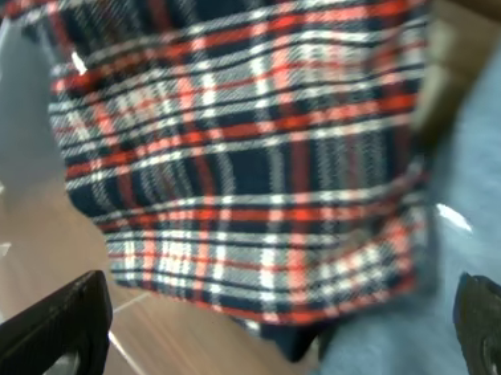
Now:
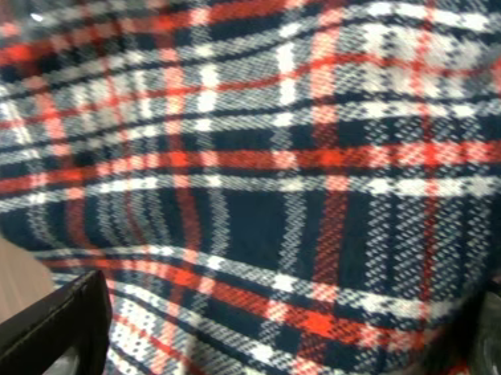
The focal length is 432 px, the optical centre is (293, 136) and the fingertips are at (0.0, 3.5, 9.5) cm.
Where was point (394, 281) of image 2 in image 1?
[337, 182]
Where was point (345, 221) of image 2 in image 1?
[305, 156]
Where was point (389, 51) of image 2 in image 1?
[315, 58]
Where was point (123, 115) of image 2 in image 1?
[152, 113]
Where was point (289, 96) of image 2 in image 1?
[262, 89]
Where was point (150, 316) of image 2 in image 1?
[186, 245]
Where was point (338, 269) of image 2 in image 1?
[305, 183]
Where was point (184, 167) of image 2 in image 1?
[198, 142]
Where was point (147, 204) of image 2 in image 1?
[175, 170]
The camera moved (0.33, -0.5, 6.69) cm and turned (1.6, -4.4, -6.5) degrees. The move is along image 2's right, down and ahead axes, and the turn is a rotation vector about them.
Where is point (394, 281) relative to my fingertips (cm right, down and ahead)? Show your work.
Same point in image 1: (337, 182)
Lens distortion: small
Corrected for the turn = (337, 182) rotated by (-1.6, 4.4, 6.5) degrees = (365, 201)
Disparity in y = 201 - 281 = -80 px
Pixels from centre = 201 - 136 = 65 px
Depth = (focal length * move down - pixels from centre * move ahead) / disparity = (432 * (-0.5) - 65 * 6.69) / (-80) = (-216 - 434.85) / (-80) = -650.85 / (-80) = 8.1 cm
Right of the camera = (x - centre x) * depth / focal length = (394 - 293) * 8.1 / 432 = 1.9 cm
Down from the camera = (y - centre y) * depth / focal length = (281 - 136) * 8.1 / 432 = 2.7 cm
From the fingertips = (right, down, depth) - fingertips = (1.9, 2.7, 8.1) - (0.0, 3.5, 9.5) = (1.9, -0.8, -1.4) cm
Would the fingertips close on that exact spot? maybe
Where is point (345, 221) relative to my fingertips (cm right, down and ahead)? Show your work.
Same point in image 1: (305, 156)
Lens distortion: small
Corrected for the turn = (305, 156) rotated by (-1.6, 4.4, 6.5) degrees = (335, 171)
Disparity in y = 171 - 221 = -50 px
Pixels from centre = 171 - 136 = 35 px
Depth = (focal length * move down - pixels from centre * move ahead) / disparity = (432 * (-0.5) - 35 * 6.69) / (-50) = (-216 - 234.15) / (-50) = -450.15 / (-50) = 9.0 cm
Right of the camera = (x - centre x) * depth / focal length = (345 - 293) * 9.0 / 432 = 1.1 cm
Down from the camera = (y - centre y) * depth / focal length = (221 - 136) * 9.0 / 432 = 1.8 cm
From the fingertips = (right, down, depth) - fingertips = (1.1, 1.8, 9.0) - (0.0, 3.5, 9.5) = (1.1, -1.7, -0.5) cm
Would the fingertips close on that exact spot? maybe
